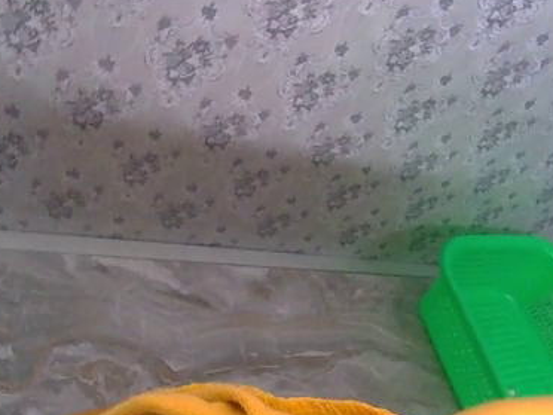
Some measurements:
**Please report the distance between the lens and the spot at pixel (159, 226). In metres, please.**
around 0.626 metres

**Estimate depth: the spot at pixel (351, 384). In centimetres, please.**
around 63.0 centimetres

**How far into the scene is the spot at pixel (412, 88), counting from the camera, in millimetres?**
around 543 millimetres

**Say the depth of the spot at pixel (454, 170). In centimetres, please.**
around 66.5 centimetres

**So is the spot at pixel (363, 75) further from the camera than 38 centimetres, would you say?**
yes

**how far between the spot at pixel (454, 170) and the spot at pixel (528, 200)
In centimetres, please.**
around 15.9 centimetres

